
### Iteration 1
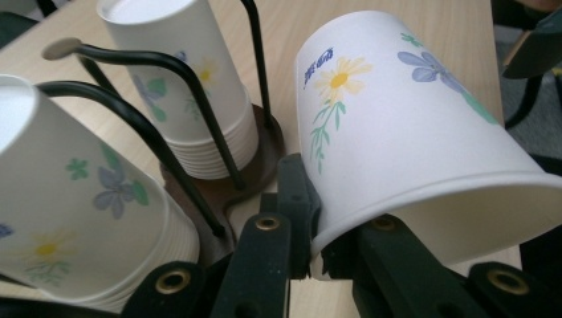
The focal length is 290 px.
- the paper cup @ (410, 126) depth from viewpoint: 7.3 centimeters

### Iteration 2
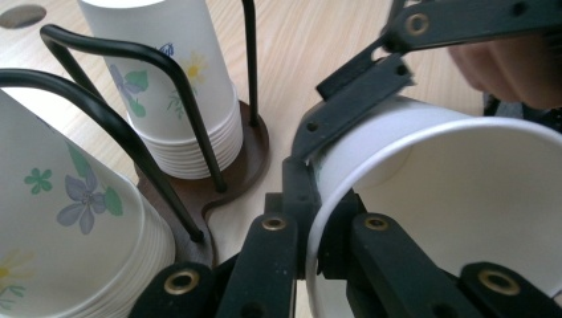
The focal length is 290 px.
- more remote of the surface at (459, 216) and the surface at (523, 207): the surface at (459, 216)
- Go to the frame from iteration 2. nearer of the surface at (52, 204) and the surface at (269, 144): the surface at (52, 204)
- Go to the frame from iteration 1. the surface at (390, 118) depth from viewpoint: 7.7 centimeters
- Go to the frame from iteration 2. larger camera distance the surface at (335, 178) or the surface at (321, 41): the surface at (321, 41)
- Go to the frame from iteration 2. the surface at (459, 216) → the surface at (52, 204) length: 14.4 centimeters
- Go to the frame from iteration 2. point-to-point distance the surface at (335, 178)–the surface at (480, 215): 6.5 centimeters
